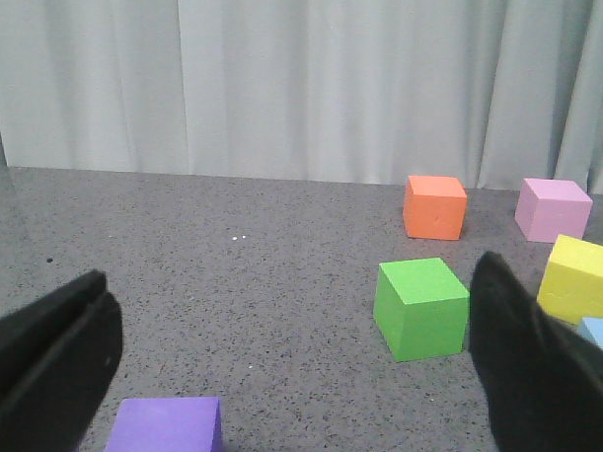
purple cube in view: Yes.
green cube (x, y): [421, 308]
